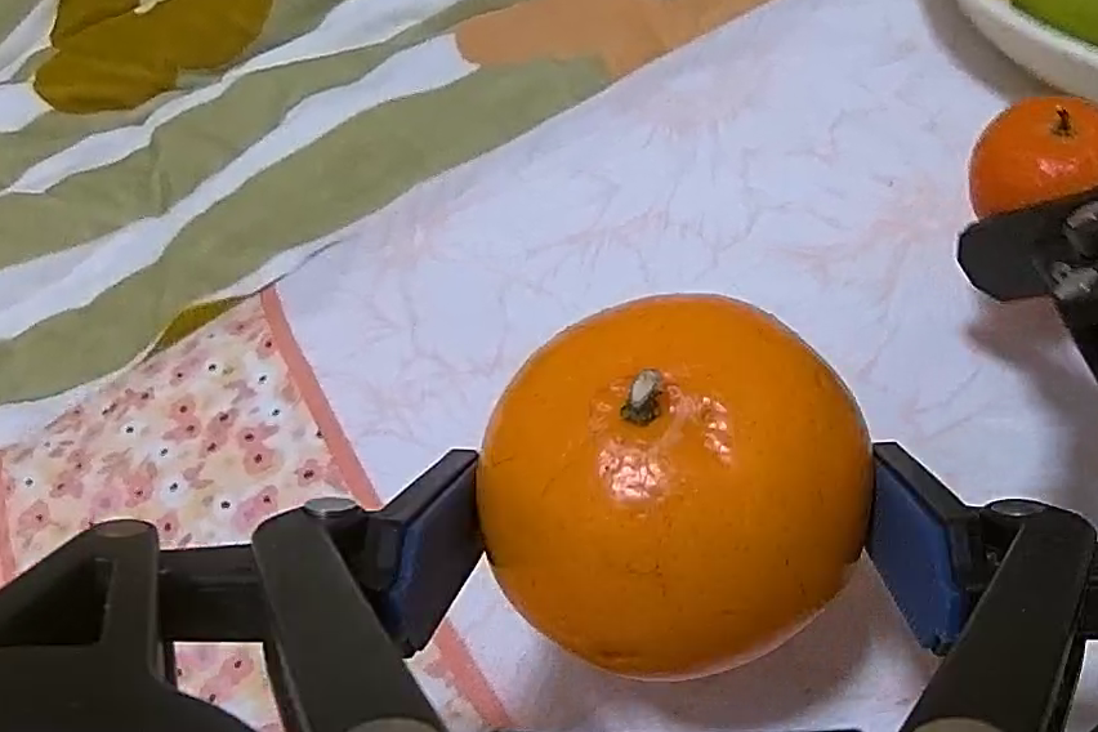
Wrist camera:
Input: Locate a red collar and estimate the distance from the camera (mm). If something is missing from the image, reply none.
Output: none
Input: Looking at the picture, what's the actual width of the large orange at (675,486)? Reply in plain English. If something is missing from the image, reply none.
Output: 56 millimetres or so.
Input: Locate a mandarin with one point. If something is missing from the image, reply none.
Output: (1049,157)
